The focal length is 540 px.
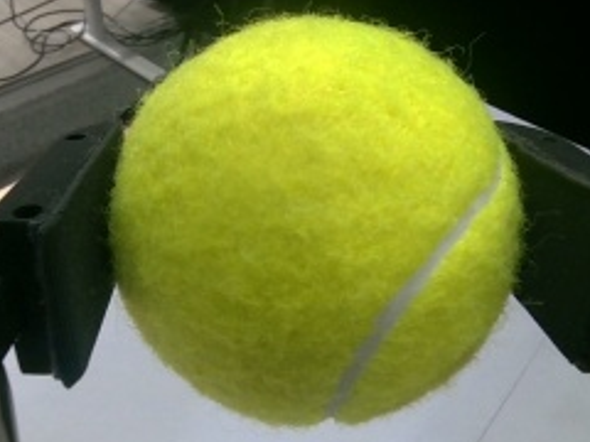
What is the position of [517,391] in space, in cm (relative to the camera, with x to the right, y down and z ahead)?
(13.5, 10.4, 33.3)

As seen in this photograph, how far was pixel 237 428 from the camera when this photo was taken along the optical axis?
29.8 centimetres

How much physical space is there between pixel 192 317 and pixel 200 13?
197.6 centimetres

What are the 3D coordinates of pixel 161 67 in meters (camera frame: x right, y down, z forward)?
(-0.475, -0.543, 1.847)

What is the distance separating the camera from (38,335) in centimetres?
7.7

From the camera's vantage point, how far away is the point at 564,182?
8.6 centimetres

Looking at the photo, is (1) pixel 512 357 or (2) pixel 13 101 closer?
(1) pixel 512 357

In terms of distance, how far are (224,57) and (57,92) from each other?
1866mm

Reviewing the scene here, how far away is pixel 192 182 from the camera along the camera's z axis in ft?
0.19

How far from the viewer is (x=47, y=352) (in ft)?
0.26

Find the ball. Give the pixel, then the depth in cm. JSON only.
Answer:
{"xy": [308, 214], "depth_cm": 5.4}

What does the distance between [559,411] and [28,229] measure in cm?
34.0

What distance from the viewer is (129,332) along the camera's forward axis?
0.33 m

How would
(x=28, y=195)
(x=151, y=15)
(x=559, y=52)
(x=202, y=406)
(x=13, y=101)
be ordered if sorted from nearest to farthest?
(x=28, y=195), (x=202, y=406), (x=559, y=52), (x=13, y=101), (x=151, y=15)

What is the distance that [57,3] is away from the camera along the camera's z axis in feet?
7.12

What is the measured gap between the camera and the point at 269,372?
0.205 feet

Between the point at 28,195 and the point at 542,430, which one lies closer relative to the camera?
the point at 28,195
